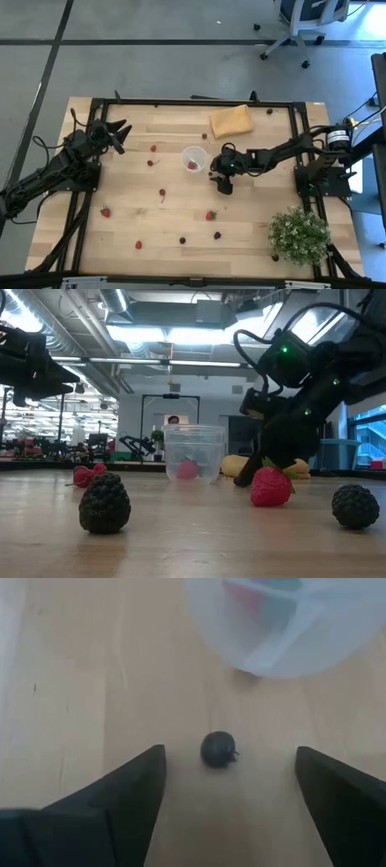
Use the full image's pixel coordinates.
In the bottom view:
<question>Give the up/down error between the gripper's forward axis and the dark berry at (218, 748), measured in the wrist camera view.</question>
<answer>up by 0.3 inches</answer>
<question>Camera-to-dark berry at (218, 748) range?</question>
<answer>~4.3 inches</answer>
